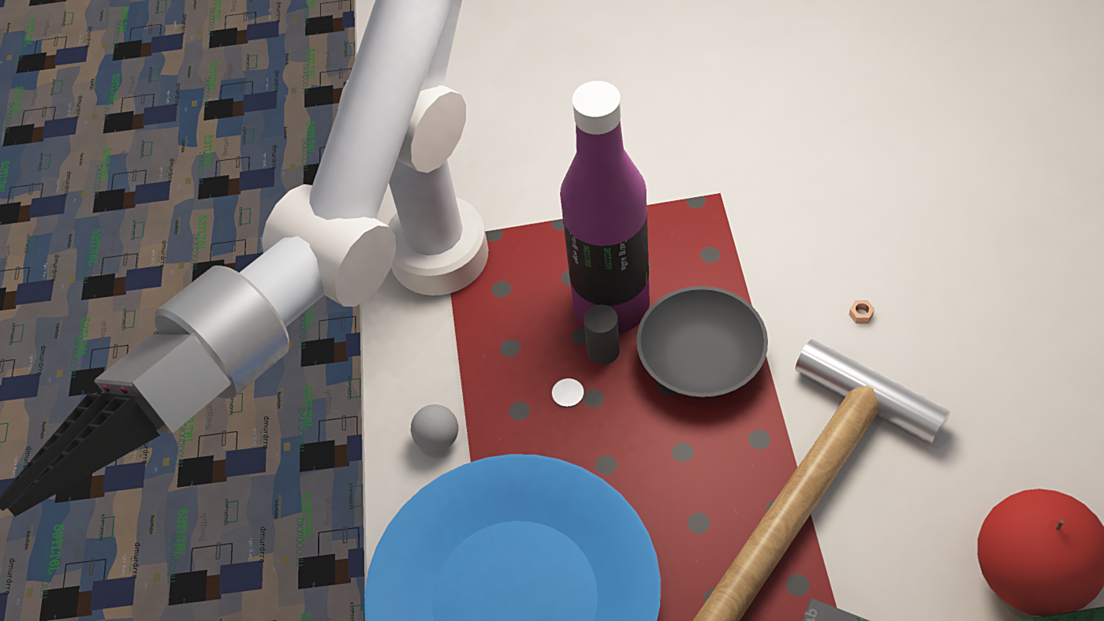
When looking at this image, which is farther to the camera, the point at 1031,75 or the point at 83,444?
the point at 1031,75

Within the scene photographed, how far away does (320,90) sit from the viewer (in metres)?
2.37

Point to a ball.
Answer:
(434, 428)

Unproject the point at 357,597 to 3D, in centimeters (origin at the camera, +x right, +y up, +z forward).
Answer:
(-27.6, -40.8, 181.5)

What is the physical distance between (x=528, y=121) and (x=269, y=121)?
52.58 inches

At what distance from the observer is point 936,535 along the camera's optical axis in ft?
2.87

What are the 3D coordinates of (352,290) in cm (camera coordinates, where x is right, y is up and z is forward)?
(-13.3, 1.3, 85.0)

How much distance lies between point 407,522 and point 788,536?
26.1 centimetres

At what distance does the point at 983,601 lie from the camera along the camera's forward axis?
846mm

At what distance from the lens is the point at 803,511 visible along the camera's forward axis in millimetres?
867

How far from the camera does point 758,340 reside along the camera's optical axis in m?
0.95

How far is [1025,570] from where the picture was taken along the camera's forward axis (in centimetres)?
79.1

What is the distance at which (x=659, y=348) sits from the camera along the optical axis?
0.96m

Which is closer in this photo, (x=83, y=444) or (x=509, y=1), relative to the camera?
(x=83, y=444)

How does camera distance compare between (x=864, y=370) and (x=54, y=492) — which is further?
(x=864, y=370)

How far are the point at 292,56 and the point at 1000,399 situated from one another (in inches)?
70.71

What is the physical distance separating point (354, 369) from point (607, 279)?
3.828 ft

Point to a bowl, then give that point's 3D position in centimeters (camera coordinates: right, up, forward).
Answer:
(702, 341), at (11.4, -2.4, 96.8)

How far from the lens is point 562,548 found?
0.89 m
